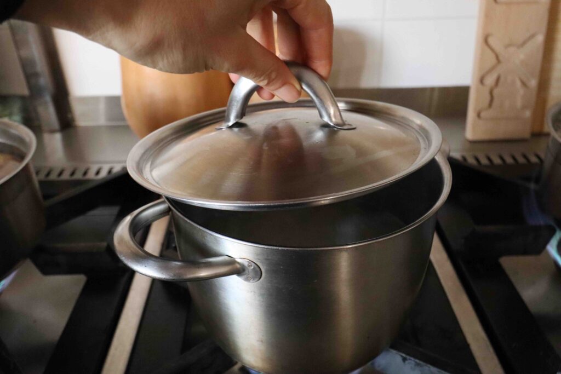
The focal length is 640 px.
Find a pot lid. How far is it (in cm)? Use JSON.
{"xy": [284, 149], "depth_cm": 40.9}
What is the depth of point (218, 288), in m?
0.404
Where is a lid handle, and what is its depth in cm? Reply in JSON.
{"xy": [307, 86], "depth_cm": 42.6}
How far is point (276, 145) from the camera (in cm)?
41.4
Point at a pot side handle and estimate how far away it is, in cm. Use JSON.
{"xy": [172, 265], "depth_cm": 37.3}
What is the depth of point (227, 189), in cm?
38.0
